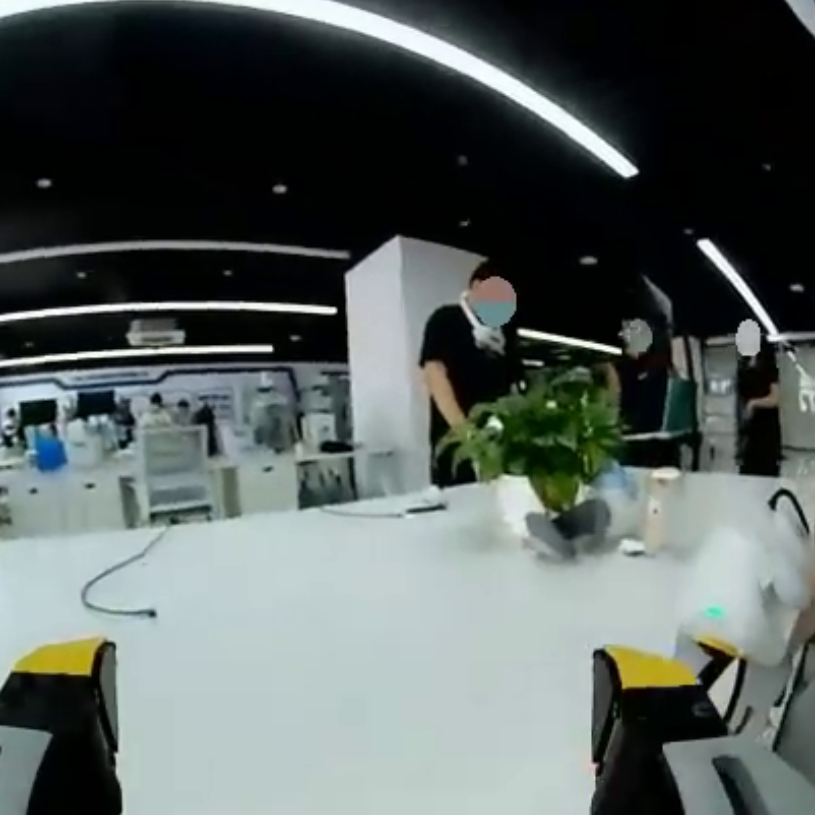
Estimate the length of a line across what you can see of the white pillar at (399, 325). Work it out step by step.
Actual size ~ 182.4 cm
Opposite edges: (371, 448), (419, 240)
Size in the image = sqrt((419 - 371)**2 + (448 - 240)**2) = 213 px
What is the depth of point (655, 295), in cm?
153.1
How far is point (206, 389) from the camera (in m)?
4.504
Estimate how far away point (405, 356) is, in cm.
327.3
